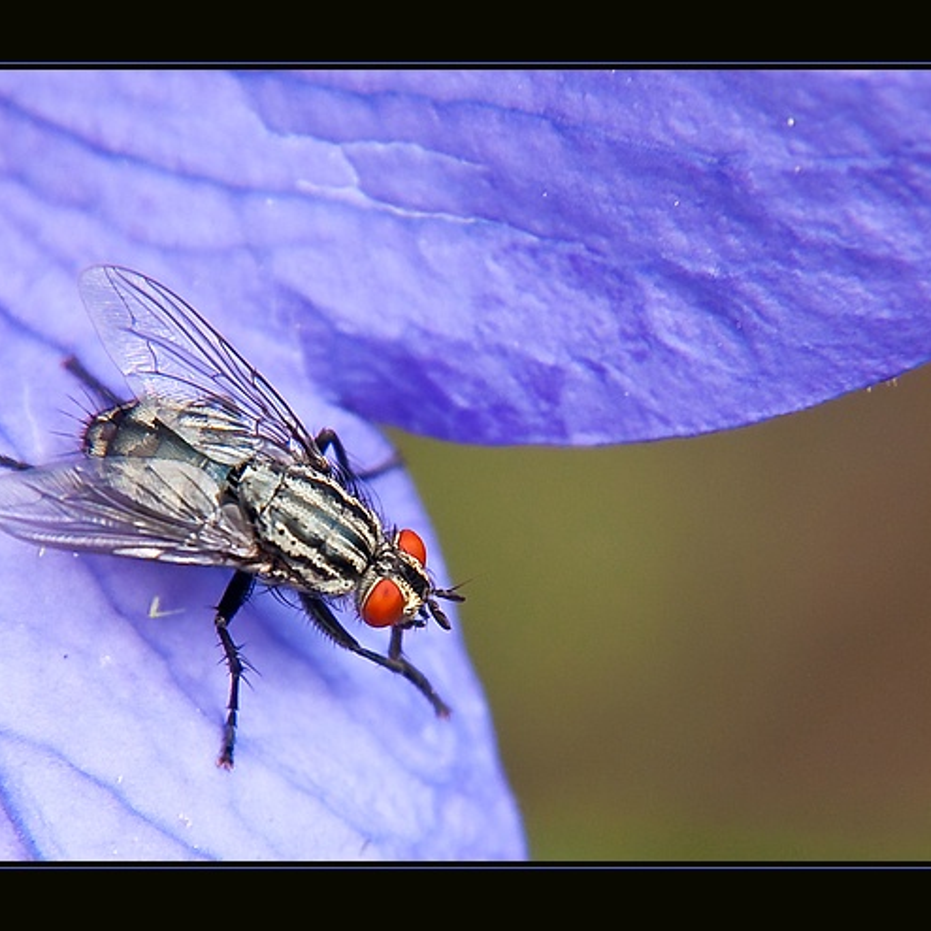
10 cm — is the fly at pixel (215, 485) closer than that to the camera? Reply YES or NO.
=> YES
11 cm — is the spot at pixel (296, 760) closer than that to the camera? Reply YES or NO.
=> YES
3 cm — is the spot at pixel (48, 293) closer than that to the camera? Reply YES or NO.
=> NO
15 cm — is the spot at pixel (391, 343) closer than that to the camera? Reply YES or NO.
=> YES
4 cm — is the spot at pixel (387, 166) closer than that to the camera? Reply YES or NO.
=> NO
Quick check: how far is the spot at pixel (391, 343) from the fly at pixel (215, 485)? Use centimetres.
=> 0.7 cm
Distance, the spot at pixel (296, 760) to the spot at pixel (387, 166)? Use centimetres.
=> 1.4 cm
